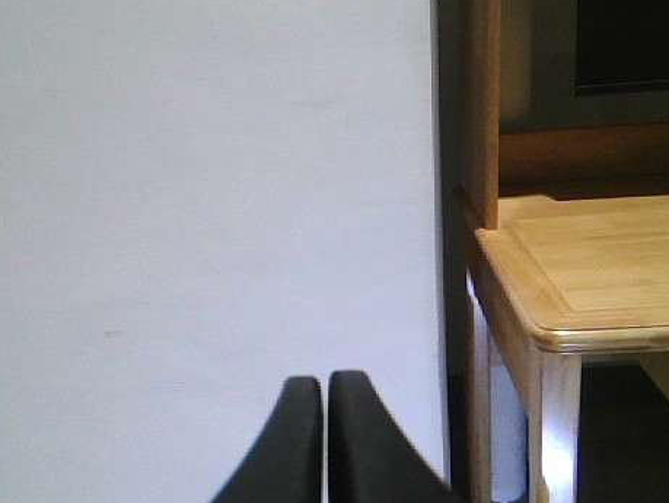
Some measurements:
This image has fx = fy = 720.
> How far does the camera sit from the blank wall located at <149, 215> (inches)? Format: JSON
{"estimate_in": 36.4}
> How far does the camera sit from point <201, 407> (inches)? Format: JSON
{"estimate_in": 40.2}
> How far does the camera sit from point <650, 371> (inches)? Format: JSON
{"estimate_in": 28.3}
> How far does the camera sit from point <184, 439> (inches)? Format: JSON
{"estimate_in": 40.8}
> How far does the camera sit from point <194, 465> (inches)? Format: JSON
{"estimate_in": 41.5}
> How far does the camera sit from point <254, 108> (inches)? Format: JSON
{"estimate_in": 34.5}
